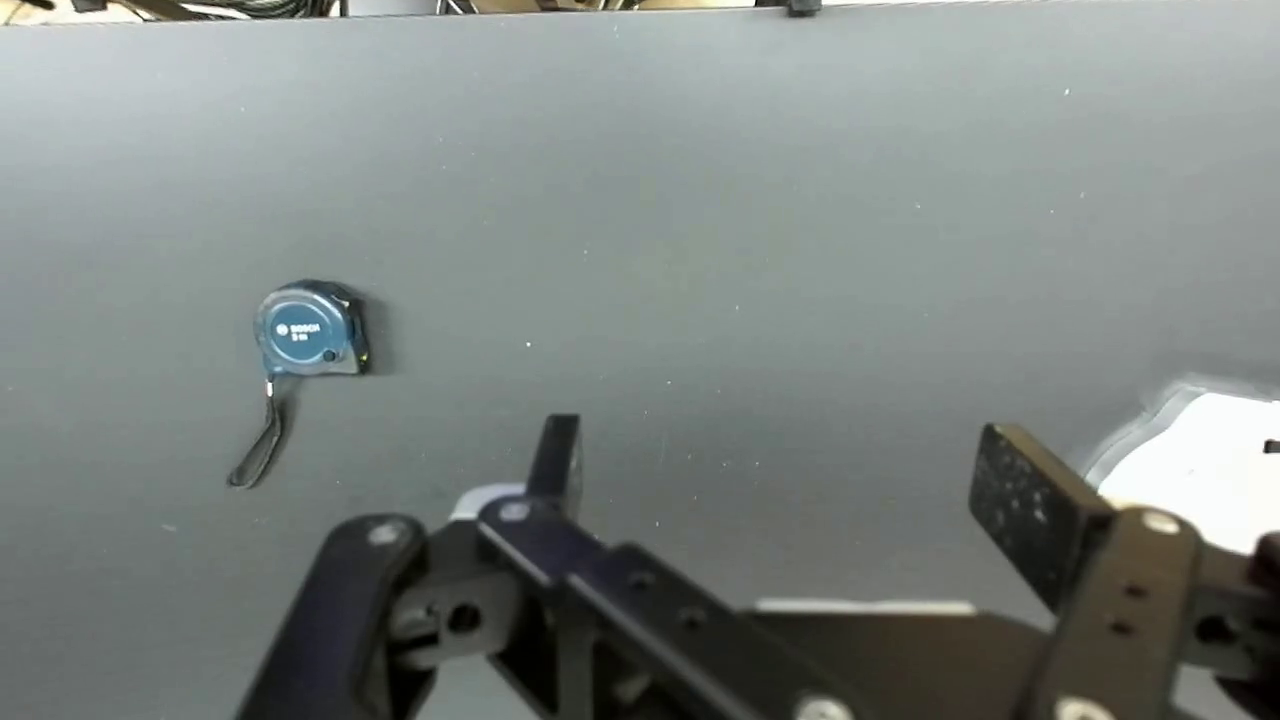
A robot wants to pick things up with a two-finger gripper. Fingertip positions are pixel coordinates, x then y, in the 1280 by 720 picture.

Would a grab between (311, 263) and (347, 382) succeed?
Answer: Yes

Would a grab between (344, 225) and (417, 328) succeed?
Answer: No

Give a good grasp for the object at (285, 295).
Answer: [[302, 268], [334, 378]]

